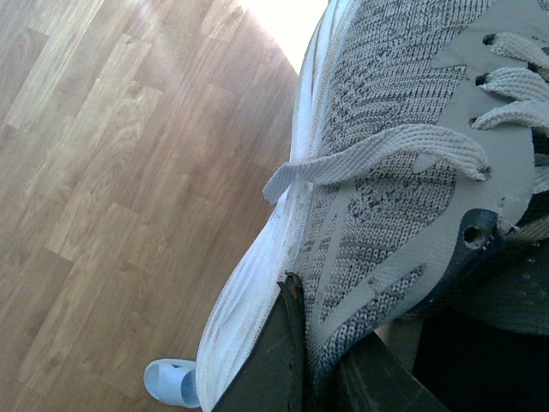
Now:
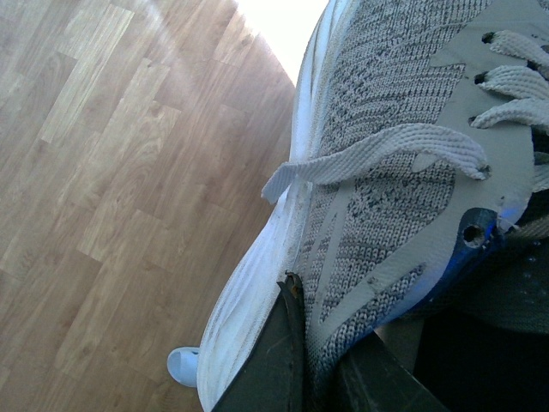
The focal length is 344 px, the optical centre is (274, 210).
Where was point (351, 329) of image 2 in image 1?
on the gripper
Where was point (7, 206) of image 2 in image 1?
out of view
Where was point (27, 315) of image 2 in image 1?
out of view
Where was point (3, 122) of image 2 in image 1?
out of view
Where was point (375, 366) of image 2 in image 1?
on the gripper
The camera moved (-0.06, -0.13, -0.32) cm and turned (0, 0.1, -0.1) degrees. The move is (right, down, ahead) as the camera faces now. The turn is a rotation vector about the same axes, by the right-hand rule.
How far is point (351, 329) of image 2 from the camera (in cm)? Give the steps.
Match in image 1: it moves with the camera, so can't triangulate
Depth by eye ≈ 6.7 cm
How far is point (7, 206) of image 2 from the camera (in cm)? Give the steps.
Match in image 1: out of view, so can't triangulate
Depth by eye ≈ 79.2 cm
